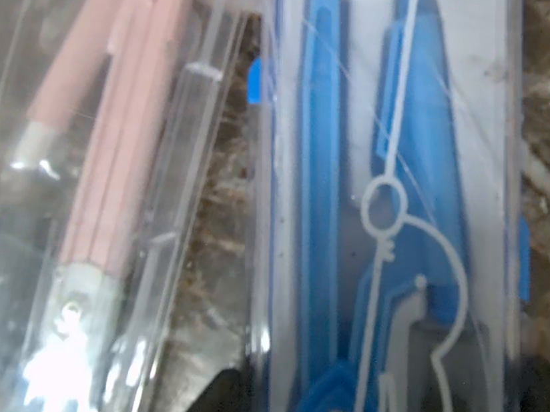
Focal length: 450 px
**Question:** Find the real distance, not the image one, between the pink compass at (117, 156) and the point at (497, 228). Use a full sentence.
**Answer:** Going straight from the pink compass at (117, 156) to the point at (497, 228) covers 7.7 centimetres.

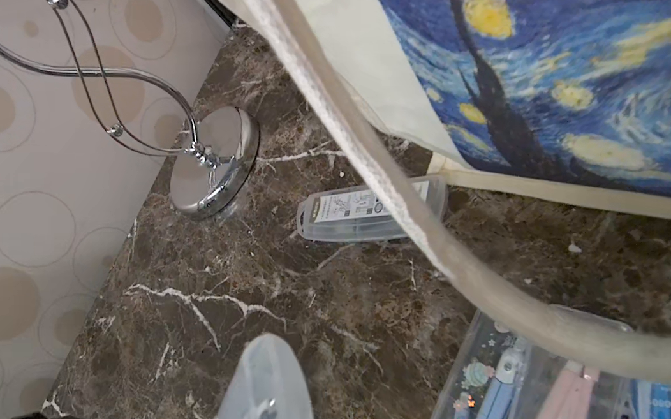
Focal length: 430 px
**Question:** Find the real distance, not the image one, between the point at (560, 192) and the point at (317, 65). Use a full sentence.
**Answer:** Going straight from the point at (560, 192) to the point at (317, 65) covers 22.3 centimetres.

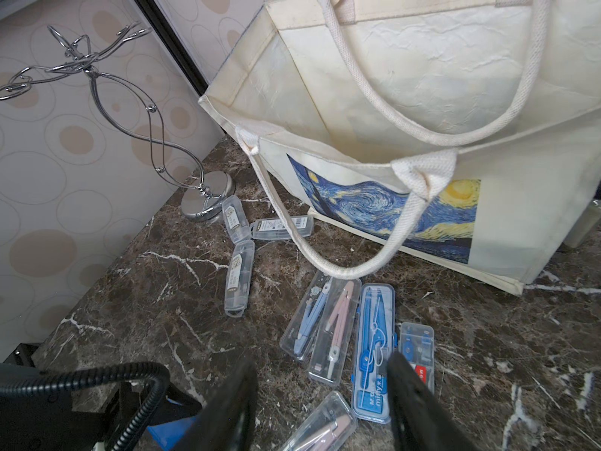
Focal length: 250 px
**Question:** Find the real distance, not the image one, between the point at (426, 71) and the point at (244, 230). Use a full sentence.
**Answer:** Going straight from the point at (426, 71) to the point at (244, 230) covers 40.7 centimetres.

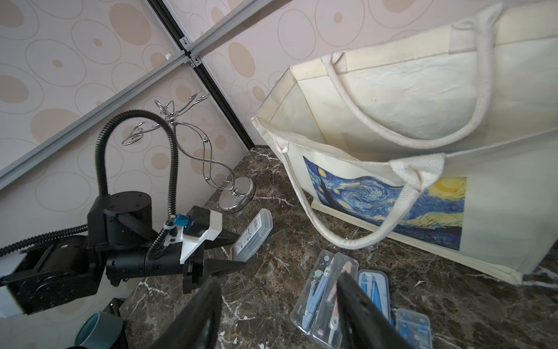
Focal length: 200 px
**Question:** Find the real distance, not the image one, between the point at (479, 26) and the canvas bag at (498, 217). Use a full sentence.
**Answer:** Going straight from the point at (479, 26) to the canvas bag at (498, 217) covers 18.5 centimetres.

